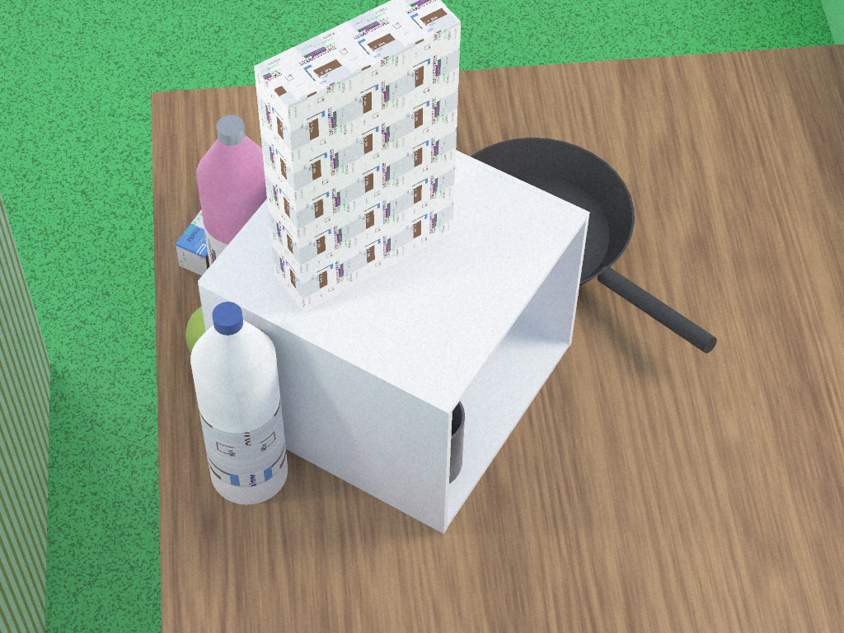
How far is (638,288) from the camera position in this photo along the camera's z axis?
2.103 m

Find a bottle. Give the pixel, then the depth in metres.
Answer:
(240, 407), 1.824 metres

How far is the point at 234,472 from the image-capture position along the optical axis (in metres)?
1.934

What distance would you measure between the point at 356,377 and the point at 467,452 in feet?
0.850

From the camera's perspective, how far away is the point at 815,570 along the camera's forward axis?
1.951 metres

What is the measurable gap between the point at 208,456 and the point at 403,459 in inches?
8.72

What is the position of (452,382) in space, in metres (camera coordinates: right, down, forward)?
(0.031, 0.066, 1.787)

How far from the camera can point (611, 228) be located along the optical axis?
2213 millimetres

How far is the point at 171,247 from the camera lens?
7.213 feet

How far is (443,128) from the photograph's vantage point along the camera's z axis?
174.3 cm

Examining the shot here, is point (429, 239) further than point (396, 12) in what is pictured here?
Yes

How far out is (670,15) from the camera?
3.317 meters

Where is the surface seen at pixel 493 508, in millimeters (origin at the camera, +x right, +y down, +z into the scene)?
(80, 216, 1992)

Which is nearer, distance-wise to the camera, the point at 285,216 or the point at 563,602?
the point at 285,216

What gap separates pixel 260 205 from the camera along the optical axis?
6.443 feet

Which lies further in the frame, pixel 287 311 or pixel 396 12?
pixel 287 311

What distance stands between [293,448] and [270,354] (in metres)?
0.233

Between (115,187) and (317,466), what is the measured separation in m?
1.191
